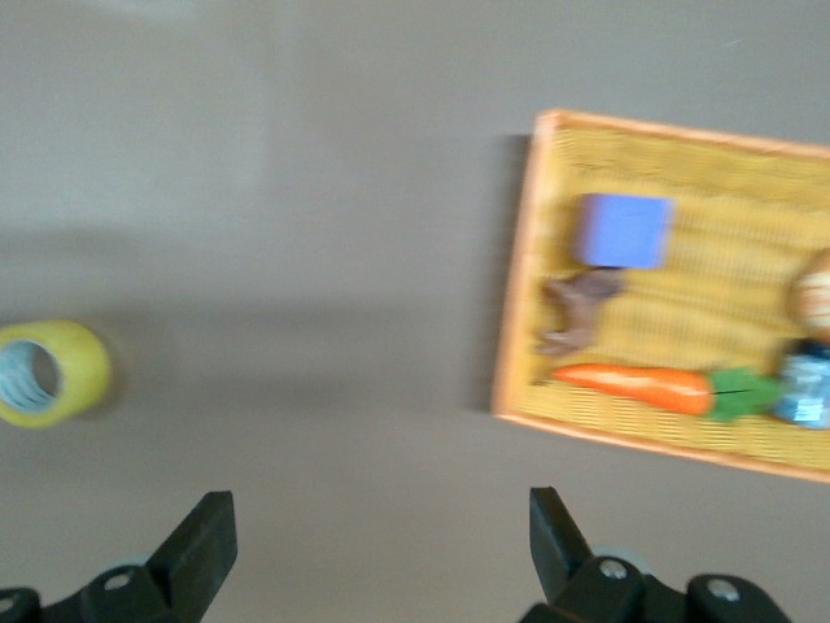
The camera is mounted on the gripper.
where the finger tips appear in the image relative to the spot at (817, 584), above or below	above
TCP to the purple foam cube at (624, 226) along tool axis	28.6 cm
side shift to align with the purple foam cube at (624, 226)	19.4 cm to the right
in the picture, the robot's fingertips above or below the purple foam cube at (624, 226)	below
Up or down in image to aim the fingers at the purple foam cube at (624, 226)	up
